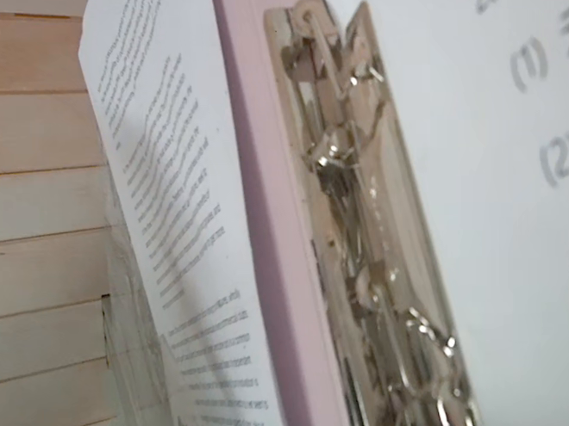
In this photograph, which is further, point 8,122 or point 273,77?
point 8,122

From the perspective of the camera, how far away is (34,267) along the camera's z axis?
648 mm

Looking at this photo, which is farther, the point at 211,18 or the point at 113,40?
the point at 113,40

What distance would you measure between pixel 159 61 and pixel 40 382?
55.9 cm

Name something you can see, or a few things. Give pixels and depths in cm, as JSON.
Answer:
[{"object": "clip", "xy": [362, 215], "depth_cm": 9.7}]

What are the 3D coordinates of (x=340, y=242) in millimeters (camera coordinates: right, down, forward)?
(11, 5, 105)

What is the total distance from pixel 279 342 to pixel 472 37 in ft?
0.34

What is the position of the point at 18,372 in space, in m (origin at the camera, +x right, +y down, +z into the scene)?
(-0.268, 0.155, 0.678)

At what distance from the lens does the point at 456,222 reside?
0.242 ft

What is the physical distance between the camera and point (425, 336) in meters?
0.09

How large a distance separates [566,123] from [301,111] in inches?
2.51

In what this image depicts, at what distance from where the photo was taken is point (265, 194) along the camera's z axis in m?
0.14

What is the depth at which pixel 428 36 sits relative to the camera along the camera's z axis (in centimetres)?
7.2

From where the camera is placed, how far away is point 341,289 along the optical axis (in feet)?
0.34

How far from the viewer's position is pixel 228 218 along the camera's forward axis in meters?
0.18

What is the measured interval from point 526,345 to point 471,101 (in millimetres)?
28

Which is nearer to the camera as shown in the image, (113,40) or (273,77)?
(273,77)

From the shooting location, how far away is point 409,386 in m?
0.09
